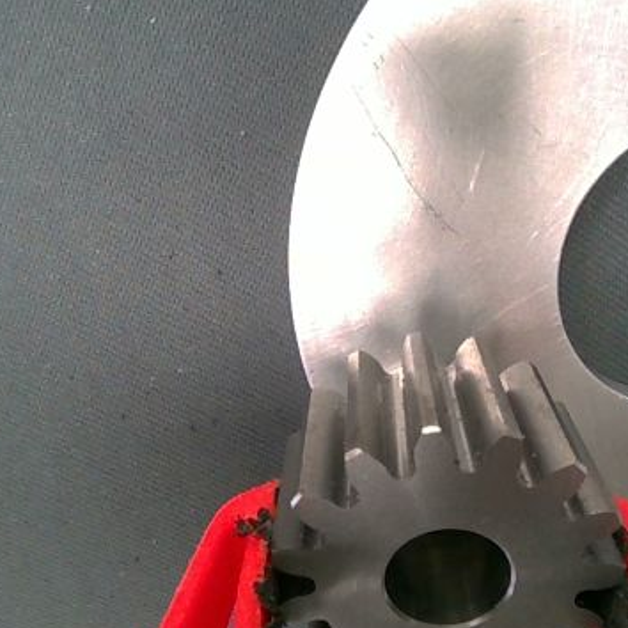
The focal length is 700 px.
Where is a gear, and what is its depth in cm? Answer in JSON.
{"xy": [449, 520], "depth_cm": 7.7}
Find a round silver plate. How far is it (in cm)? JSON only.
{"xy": [524, 45], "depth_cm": 10.1}
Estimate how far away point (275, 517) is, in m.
0.083
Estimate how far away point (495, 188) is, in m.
0.109
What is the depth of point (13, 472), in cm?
13.0
